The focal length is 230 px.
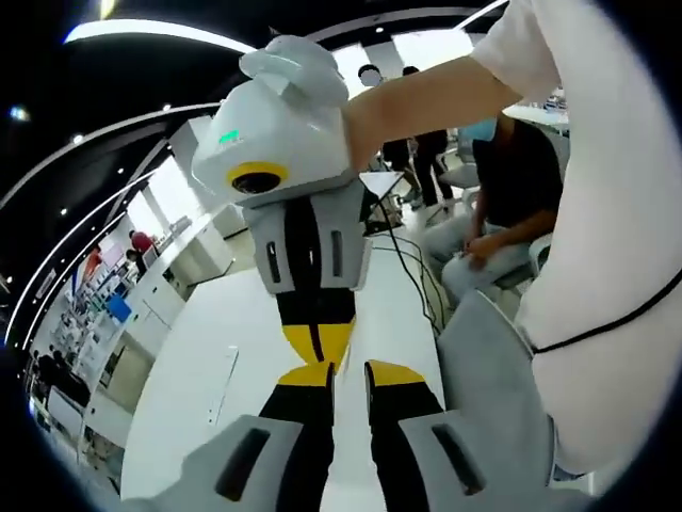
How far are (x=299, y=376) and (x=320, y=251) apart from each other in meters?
0.08

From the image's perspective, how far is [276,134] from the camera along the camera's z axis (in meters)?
0.07

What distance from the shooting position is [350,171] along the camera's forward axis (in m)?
0.12

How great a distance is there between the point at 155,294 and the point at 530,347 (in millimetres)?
2789

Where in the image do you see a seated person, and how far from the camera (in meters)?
(501, 203), 0.752 meters

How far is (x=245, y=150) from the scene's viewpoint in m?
0.07

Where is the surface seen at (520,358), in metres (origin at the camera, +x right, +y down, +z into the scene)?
(0.235, 0.139, 0.212)

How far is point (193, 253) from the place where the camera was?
9.099 feet

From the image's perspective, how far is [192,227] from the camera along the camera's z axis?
322.0 centimetres

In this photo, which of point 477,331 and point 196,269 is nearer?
point 477,331

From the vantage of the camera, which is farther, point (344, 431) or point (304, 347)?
point (344, 431)

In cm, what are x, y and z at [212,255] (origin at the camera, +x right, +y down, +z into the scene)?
(-191.9, -0.2, 282.6)

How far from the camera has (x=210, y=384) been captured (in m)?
0.53

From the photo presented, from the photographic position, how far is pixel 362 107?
15.8cm

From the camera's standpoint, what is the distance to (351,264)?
0.13 metres

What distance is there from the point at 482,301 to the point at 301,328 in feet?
1.01

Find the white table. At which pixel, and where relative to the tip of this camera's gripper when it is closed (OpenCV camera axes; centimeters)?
[192, 352], offset (-60.6, 33.2, 55.1)

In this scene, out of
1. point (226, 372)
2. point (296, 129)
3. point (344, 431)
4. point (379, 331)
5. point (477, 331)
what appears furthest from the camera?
point (226, 372)

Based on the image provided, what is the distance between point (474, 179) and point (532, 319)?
5.477 feet
